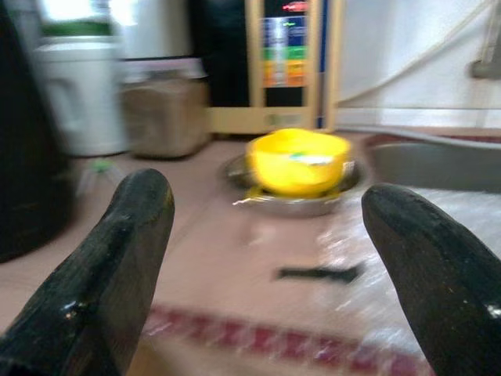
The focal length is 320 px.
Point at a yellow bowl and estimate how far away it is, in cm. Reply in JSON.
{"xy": [294, 162], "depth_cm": 29.9}
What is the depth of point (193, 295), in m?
0.228
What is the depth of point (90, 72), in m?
0.463
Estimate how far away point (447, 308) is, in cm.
6.6
